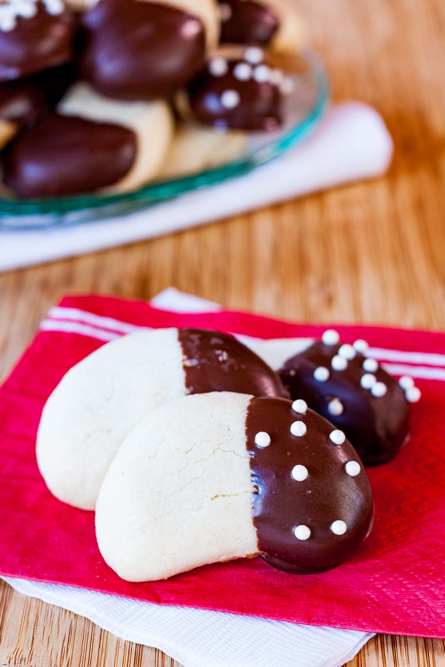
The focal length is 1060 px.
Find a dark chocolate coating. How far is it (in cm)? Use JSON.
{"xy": [305, 494], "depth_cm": 23.7}
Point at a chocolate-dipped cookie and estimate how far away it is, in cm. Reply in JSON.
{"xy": [231, 488], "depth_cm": 24.0}
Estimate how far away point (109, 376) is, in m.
0.263
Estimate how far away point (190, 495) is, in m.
0.239
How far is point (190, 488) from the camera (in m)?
0.239
